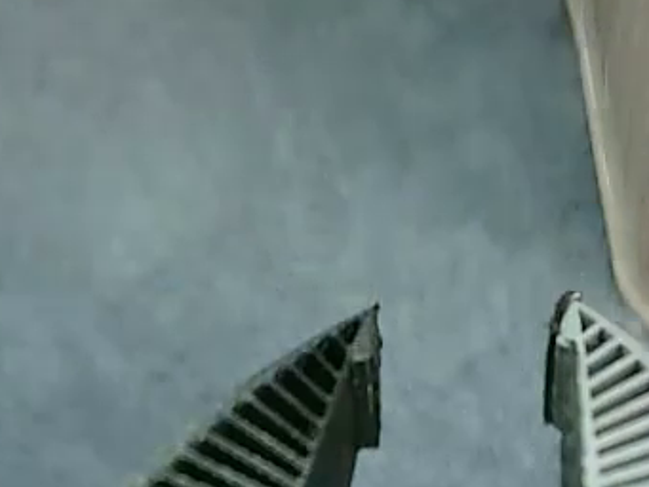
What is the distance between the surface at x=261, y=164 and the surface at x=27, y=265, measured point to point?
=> Roughly 7.8 cm in a straight line.
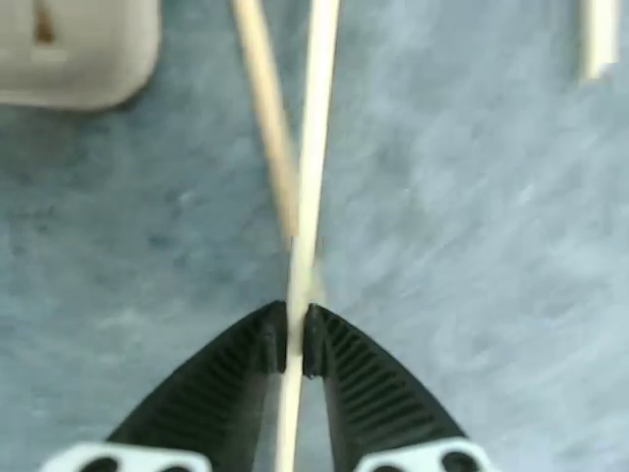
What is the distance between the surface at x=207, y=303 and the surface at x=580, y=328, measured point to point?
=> Roughly 12.1 cm in a straight line.
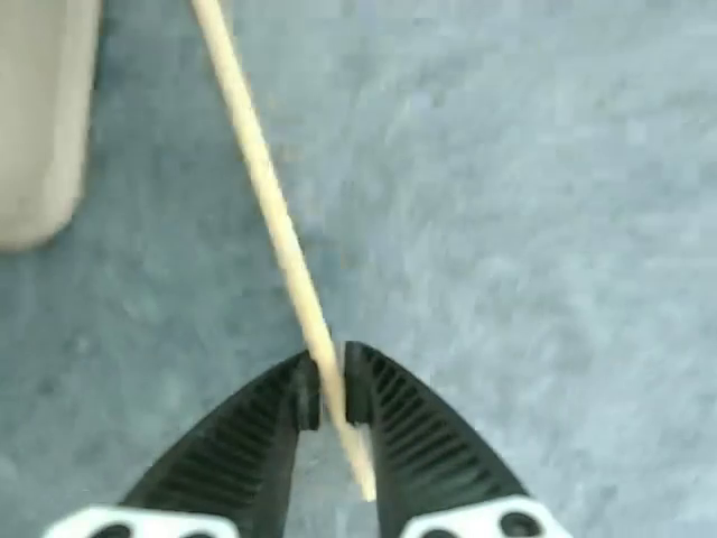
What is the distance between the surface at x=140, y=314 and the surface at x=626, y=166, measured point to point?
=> Roughly 14.7 cm in a straight line.
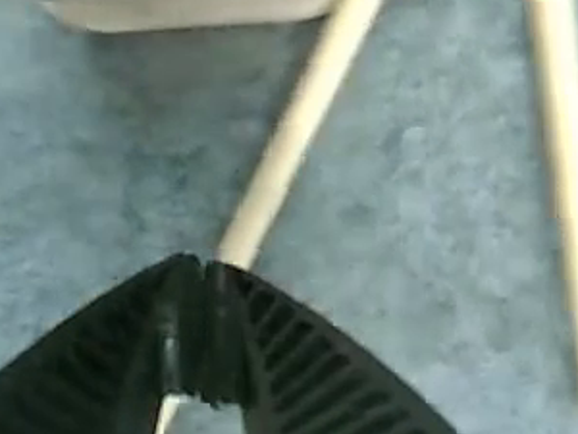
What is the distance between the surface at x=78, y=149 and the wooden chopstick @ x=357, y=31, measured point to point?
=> Roughly 6.5 cm in a straight line.
